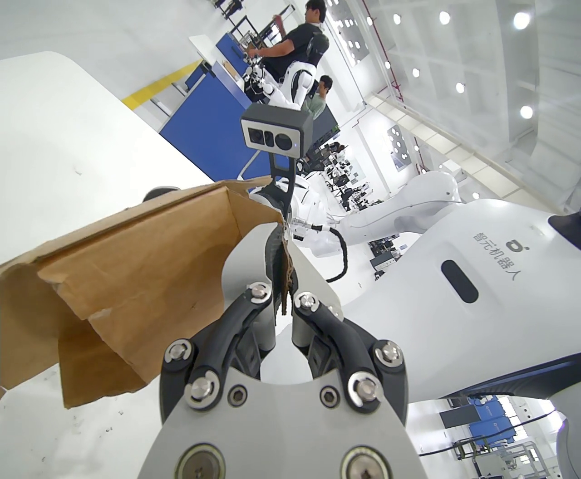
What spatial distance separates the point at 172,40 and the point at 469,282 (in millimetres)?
4382

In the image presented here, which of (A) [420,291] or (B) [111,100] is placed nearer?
(A) [420,291]

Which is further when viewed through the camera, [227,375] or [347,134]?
[347,134]

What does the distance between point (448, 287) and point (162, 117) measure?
2.454 meters

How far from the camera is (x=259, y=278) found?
0.312 feet

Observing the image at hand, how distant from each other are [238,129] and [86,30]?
6.388ft

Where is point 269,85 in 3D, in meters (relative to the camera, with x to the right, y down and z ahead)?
(-0.120, -1.446, 1.910)

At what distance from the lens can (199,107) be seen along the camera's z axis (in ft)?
3.213

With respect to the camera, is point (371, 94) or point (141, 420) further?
point (371, 94)

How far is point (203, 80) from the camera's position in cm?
91.0

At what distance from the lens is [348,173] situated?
630.4cm

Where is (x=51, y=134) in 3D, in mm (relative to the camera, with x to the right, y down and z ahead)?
(-403, -194, 343)

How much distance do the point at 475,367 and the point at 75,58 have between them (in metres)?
2.559

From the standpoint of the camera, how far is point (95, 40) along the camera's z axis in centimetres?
162.2

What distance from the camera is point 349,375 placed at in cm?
6.1

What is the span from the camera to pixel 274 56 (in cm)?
204.5

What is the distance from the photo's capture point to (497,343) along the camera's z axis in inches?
9.56

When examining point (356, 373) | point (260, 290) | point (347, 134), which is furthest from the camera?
point (347, 134)

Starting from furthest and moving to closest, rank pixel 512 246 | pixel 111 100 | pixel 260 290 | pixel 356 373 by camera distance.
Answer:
pixel 111 100
pixel 512 246
pixel 260 290
pixel 356 373

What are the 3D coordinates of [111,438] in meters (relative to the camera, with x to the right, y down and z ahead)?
(-0.201, 0.227, 0.231)

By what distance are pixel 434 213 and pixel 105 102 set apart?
0.783 metres

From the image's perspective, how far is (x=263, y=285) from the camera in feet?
0.290

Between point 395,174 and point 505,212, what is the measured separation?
715.4 centimetres
